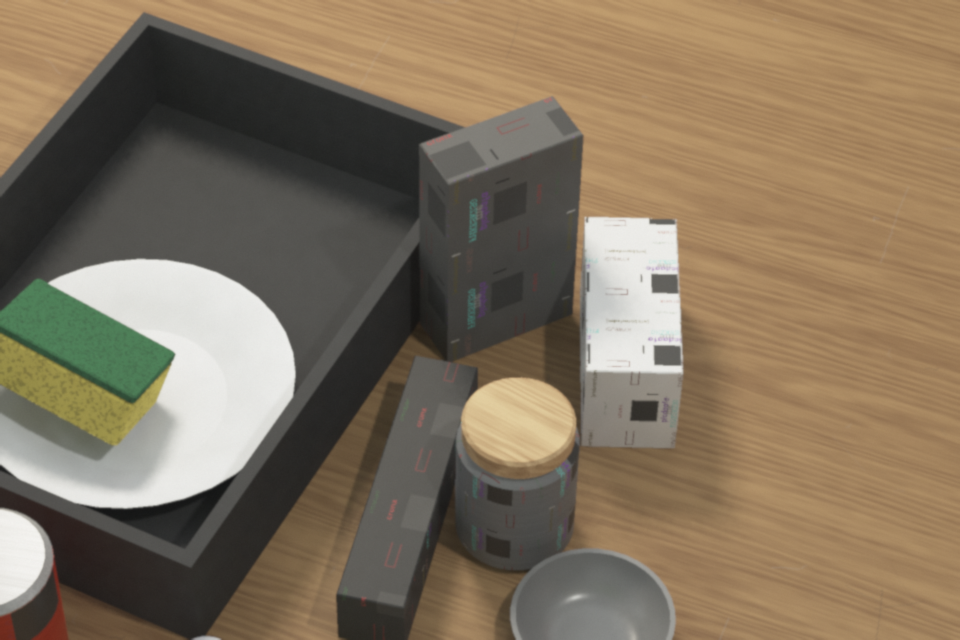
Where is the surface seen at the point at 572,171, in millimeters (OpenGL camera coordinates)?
(56, 89, -1574)

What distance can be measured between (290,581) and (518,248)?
9.75 inches

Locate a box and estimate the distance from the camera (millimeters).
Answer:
(630,333), 1571 millimeters

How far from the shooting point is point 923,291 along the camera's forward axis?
1.694m

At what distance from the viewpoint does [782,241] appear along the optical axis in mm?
1722

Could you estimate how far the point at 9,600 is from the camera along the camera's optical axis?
1.391 metres

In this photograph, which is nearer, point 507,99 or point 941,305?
point 941,305

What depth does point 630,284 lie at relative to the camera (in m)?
1.597

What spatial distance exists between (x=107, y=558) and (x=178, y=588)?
0.153 feet

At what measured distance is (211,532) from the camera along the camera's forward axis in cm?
146.6

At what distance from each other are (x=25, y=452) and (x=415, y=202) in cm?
32.3

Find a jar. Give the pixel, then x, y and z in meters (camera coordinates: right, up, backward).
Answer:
[516, 473], at (0.021, -0.086, -1.471)

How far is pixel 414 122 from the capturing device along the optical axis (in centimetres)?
168.6

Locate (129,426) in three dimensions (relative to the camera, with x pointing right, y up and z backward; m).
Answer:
(-0.210, -0.064, -1.568)

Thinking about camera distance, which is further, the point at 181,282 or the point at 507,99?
the point at 507,99

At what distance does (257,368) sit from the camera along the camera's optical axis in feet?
5.324

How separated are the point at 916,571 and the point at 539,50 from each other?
0.497 m

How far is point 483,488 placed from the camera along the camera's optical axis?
148.7 cm

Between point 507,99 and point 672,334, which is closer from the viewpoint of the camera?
point 672,334
